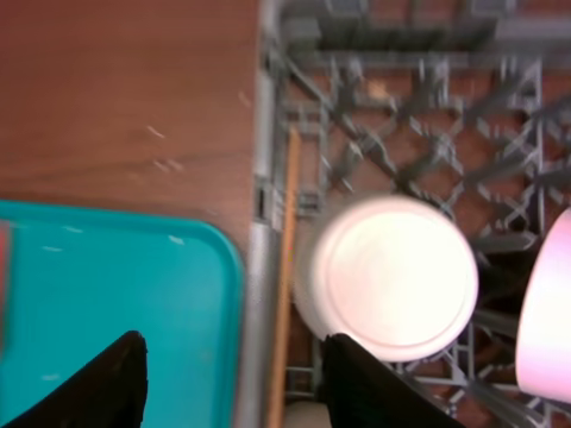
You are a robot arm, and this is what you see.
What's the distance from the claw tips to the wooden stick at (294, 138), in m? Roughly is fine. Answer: 0.26 m
